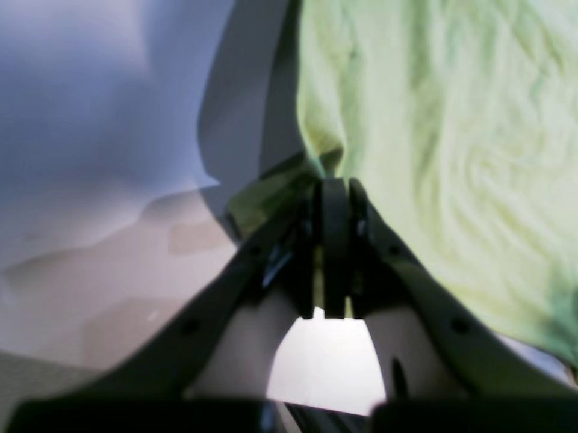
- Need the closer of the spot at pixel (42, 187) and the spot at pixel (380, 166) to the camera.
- The spot at pixel (42, 187).
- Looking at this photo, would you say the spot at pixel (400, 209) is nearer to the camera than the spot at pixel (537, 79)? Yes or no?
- Yes.
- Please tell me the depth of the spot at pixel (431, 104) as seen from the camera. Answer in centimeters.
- 17.2 centimeters.
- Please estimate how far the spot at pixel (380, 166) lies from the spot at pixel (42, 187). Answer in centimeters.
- 14.0 centimeters.
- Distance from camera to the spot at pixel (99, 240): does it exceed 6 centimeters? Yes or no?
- Yes.
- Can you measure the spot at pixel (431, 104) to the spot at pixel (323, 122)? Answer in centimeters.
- 6.8 centimeters.
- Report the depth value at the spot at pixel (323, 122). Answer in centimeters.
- 15.2 centimeters.
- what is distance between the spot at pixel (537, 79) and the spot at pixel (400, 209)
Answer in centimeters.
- 14.9 centimeters.
